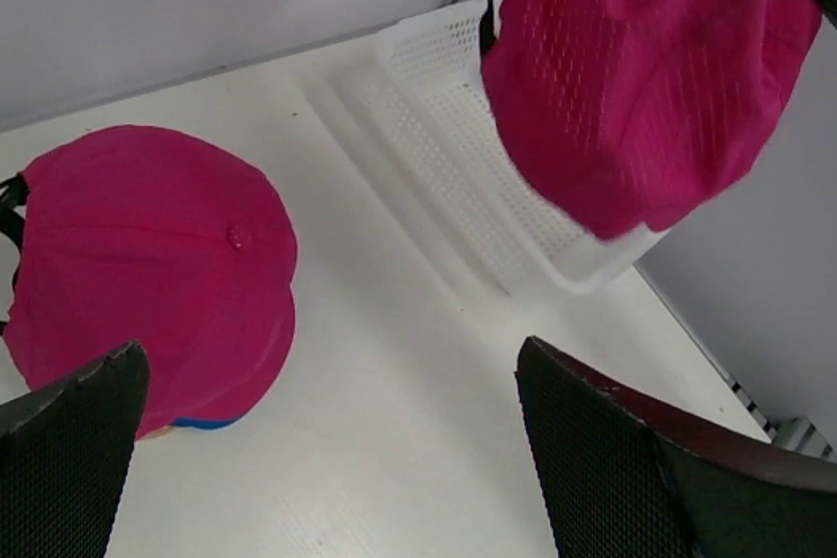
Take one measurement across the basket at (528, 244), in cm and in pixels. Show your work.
Physical size ≈ 35.1 cm
Edge pixels: (399, 24), (598, 287)
Apparent size = √((598 - 399)² + (287 - 24)²) = 330 px
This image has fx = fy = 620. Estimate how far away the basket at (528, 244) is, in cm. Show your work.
Depth = focal length × physical size / apparent size = 620 × 35.1 / 330 = 65.9 cm
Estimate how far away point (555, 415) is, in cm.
12.3
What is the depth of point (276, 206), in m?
0.370
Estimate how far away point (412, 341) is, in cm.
62.4
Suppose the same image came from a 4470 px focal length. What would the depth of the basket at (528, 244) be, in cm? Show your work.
Depth = focal length × physical size / apparent size = 4470 × 35.1 / 330 = 475.4 cm
